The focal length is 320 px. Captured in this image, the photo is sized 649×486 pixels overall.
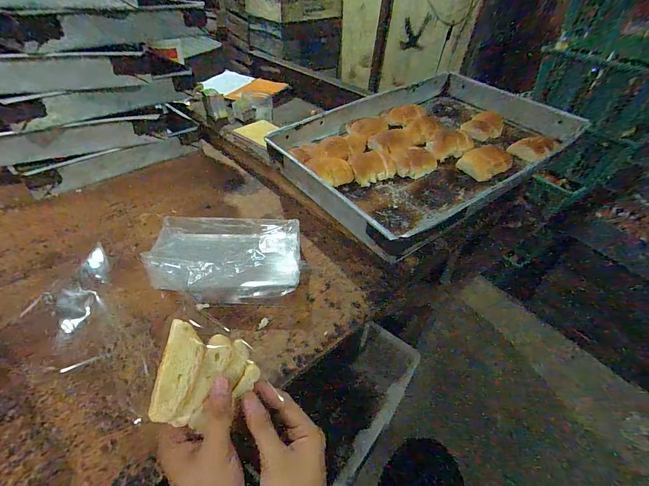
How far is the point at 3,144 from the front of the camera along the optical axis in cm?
57.1

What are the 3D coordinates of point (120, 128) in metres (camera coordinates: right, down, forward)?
(-0.440, -0.248, 0.676)

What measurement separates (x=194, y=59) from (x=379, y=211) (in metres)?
0.57

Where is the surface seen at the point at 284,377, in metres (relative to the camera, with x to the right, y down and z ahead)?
(-0.051, 0.173, 0.406)

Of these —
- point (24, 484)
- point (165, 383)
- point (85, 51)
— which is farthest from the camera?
point (85, 51)

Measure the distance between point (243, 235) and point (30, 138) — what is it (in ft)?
1.50

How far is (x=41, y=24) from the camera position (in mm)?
512

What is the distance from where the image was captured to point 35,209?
0.60 metres

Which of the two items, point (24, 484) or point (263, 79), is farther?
point (263, 79)

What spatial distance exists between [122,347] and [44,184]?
17.66 inches

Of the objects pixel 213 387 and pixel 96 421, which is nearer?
pixel 213 387

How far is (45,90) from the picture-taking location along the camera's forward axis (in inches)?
22.12

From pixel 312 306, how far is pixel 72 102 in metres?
0.60

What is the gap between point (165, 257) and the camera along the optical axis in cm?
47.4

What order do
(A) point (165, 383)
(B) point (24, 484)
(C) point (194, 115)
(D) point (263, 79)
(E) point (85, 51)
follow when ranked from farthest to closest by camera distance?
(D) point (263, 79)
(C) point (194, 115)
(E) point (85, 51)
(B) point (24, 484)
(A) point (165, 383)

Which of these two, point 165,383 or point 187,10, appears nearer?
point 165,383

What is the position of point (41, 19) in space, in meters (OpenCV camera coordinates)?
(-0.462, -0.364, 0.508)

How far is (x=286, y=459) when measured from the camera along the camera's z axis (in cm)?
29.0

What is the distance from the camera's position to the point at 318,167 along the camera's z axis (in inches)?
23.97

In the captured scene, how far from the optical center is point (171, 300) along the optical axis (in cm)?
46.9

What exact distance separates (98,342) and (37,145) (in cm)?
44.0

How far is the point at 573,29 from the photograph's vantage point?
0.75 metres

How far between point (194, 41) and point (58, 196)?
449mm
